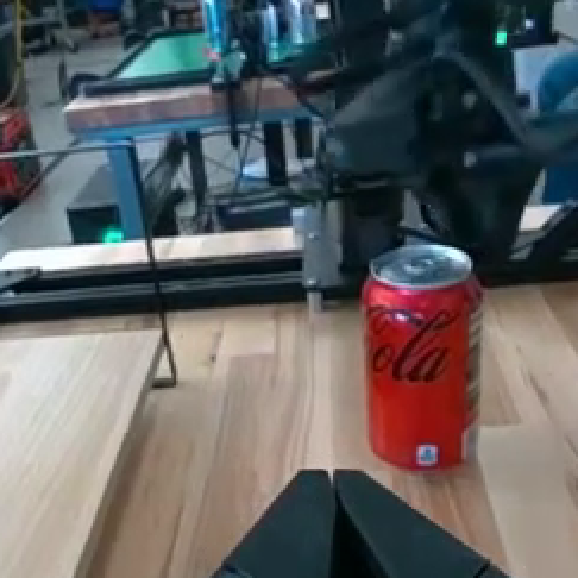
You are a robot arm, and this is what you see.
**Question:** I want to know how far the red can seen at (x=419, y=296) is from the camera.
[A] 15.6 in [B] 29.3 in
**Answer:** [A] 15.6 in

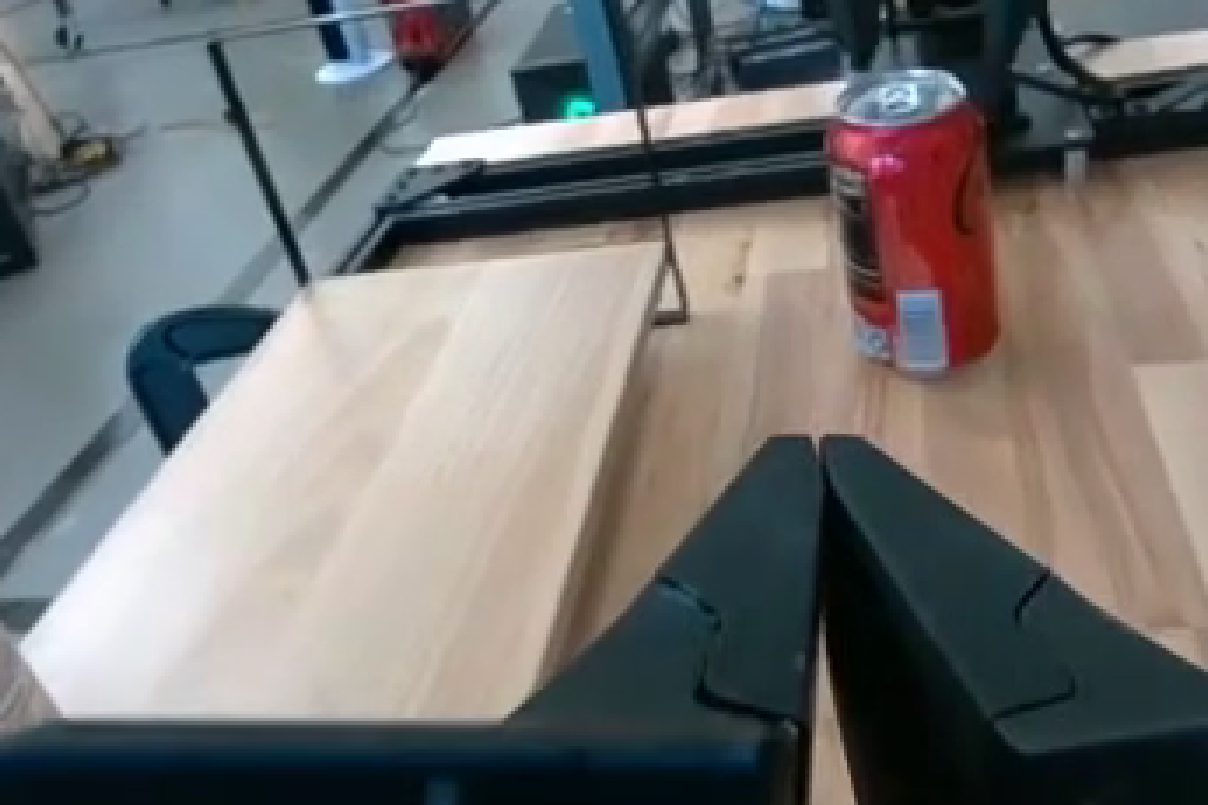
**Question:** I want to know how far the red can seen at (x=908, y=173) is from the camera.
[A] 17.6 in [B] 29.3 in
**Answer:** [A] 17.6 in

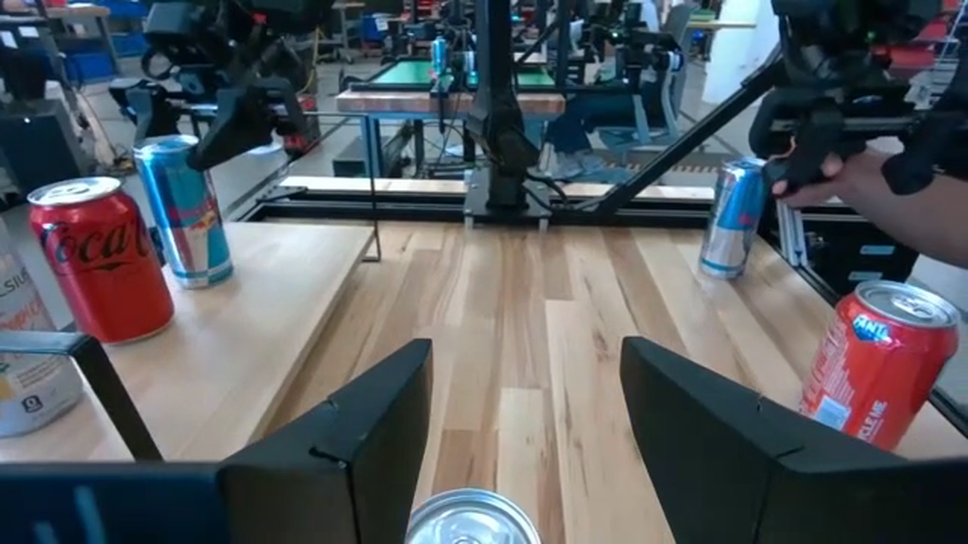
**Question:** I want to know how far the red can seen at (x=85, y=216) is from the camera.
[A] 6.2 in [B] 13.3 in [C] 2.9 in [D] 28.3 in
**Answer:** [B] 13.3 in

